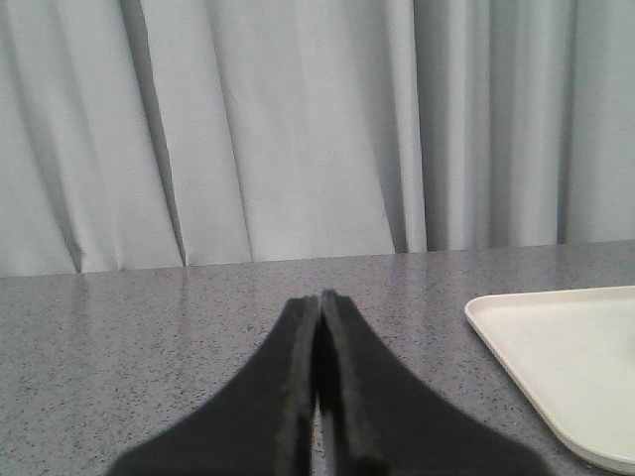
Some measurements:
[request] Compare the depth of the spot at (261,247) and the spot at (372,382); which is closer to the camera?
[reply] spot at (372,382)
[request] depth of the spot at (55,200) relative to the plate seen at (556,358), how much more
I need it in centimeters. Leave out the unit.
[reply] 28.3
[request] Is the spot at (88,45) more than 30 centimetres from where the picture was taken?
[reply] yes
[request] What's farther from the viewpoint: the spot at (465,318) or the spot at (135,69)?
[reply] spot at (135,69)
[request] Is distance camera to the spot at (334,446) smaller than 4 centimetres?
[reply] no
